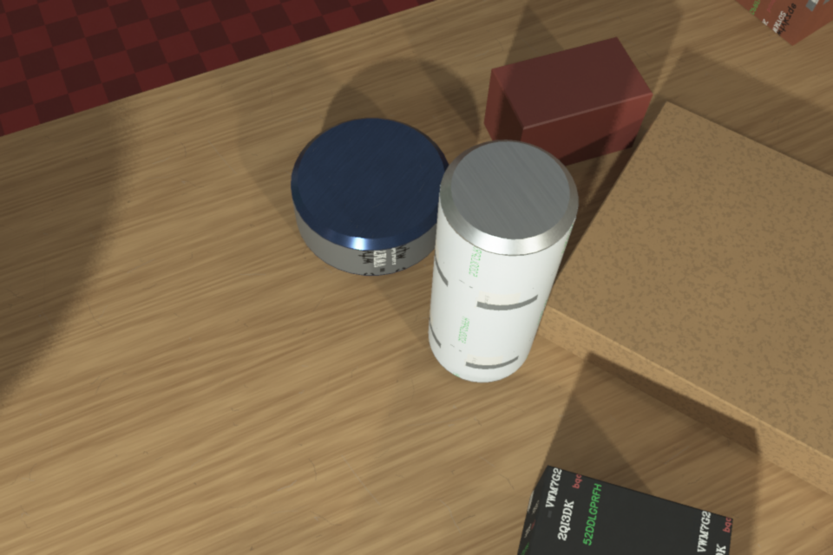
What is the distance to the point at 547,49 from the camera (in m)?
0.535

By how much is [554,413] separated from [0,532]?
0.868 ft

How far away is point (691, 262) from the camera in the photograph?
1.394 ft

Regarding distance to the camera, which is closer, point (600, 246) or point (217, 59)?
point (600, 246)

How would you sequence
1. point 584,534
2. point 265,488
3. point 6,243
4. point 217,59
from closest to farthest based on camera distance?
point 584,534 → point 265,488 → point 6,243 → point 217,59

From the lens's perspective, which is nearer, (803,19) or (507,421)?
(507,421)

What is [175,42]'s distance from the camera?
1538 mm

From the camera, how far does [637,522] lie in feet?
1.119

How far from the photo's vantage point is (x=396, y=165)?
1.464 ft

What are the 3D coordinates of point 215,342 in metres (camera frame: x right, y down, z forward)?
(-0.103, 0.033, 0.433)

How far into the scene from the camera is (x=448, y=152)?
1.623ft

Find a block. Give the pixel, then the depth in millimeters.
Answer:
(570, 101), 453 millimeters

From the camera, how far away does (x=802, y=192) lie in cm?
44.7

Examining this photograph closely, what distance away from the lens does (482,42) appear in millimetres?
537

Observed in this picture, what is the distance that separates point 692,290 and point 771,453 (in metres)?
0.085

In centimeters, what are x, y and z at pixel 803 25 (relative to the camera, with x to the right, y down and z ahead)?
(24.0, -15.7, 52.6)

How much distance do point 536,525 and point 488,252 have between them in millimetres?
114

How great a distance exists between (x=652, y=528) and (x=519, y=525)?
72 millimetres
